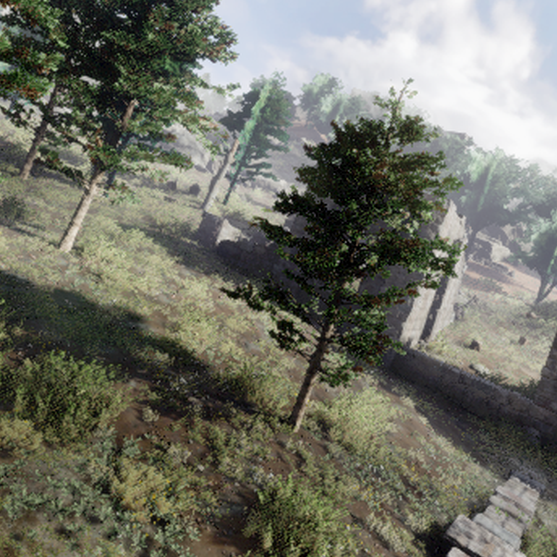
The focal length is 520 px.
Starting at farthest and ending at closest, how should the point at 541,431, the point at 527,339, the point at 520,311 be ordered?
1. the point at 520,311
2. the point at 527,339
3. the point at 541,431

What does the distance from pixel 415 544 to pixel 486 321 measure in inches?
1022

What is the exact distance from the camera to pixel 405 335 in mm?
20977

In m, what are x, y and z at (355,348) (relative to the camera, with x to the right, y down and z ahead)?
(1.51, 1.31, 10.67)

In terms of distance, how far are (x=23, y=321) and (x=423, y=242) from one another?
9.00m

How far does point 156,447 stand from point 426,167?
8129mm

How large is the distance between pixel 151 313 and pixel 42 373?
5929 mm

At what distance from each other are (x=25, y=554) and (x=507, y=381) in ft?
73.6

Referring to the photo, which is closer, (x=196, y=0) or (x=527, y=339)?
(x=196, y=0)

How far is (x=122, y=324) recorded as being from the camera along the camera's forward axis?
13.7 m

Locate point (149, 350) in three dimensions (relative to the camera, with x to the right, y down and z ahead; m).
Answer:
(-3.13, 1.63, 12.84)

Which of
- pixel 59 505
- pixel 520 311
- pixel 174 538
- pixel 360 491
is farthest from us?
pixel 520 311

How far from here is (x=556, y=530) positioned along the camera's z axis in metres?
13.3

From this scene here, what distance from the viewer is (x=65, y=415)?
8684mm

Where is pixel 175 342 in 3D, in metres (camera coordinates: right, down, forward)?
(-2.72, 1.56, 13.93)

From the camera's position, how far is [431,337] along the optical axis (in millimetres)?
25215

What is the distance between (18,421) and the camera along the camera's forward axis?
27.1 feet

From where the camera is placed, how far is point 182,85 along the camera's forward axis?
18.4 m

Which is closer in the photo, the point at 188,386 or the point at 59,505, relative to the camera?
the point at 59,505

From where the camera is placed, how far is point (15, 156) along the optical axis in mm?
30087

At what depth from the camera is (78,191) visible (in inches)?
1036

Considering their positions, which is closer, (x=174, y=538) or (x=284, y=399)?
(x=174, y=538)

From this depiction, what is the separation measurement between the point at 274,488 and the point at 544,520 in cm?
833
